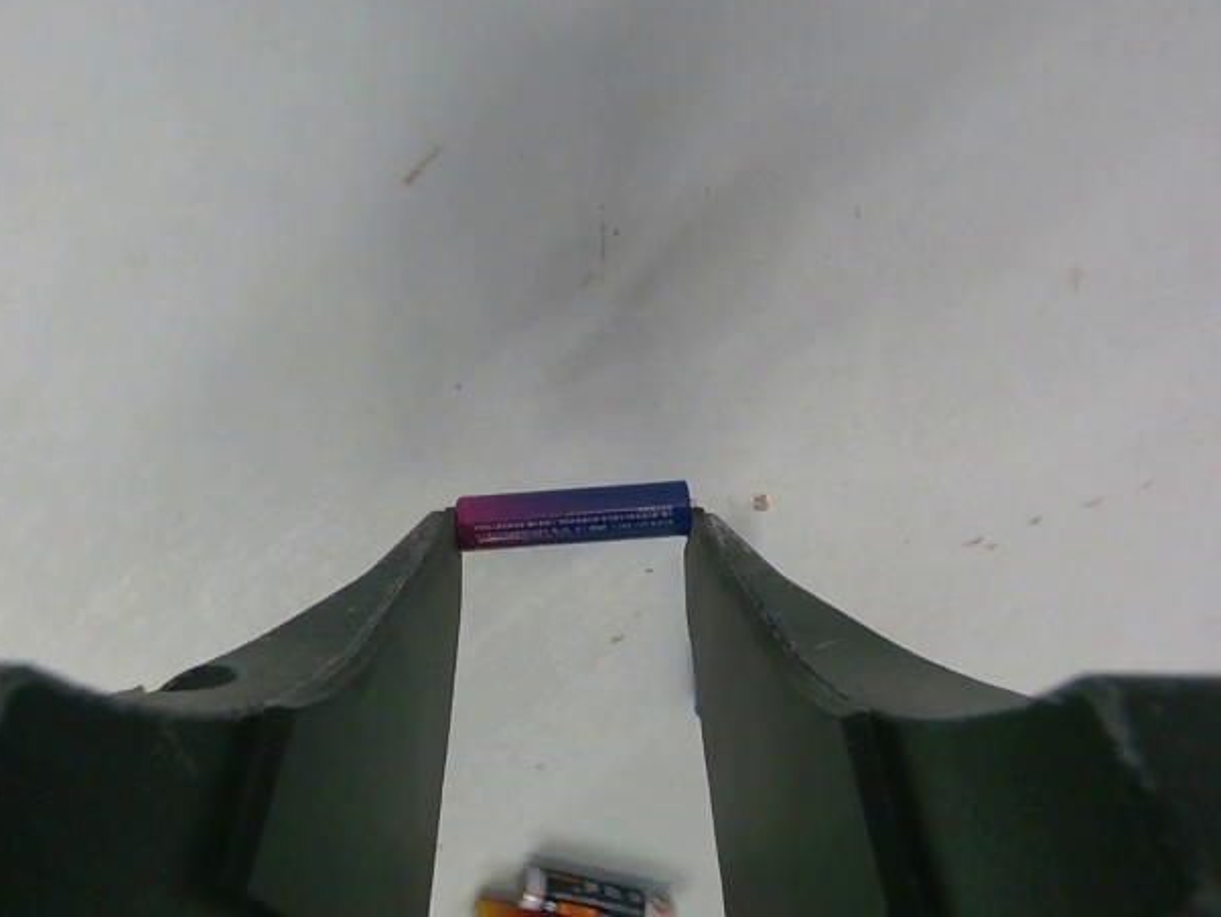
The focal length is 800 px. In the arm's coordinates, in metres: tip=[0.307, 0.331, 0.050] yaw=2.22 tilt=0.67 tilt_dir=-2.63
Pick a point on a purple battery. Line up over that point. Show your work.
Purple battery: pixel (615, 512)
Where the gripper would land: (574, 524)
Gap right in the picture ≈ 0.007 m
Gap up in the picture ≈ 0.004 m
Picture right, in the arm's axes = (cos(yaw), sin(yaw)) = (cos(2.22), sin(2.22)) = (-0.605, 0.797)
Picture up, in the arm's axes = (-sin(yaw), cos(yaw)) = (-0.797, -0.605)
Move = gap right × picture right + gap up × picture up = 0.007 × (-0.605, 0.797) + 0.004 × (-0.797, -0.605) = (-0.007, 0.003) m
Target = tip + move = (0.307, 0.331) + (-0.007, 0.003) = (0.300, 0.334) m
Length of the move = √((-0.007)² + 0.003²) = 0.008 m
Lined up already (within 0.02 m)? 0.008 < 0.02, so yes
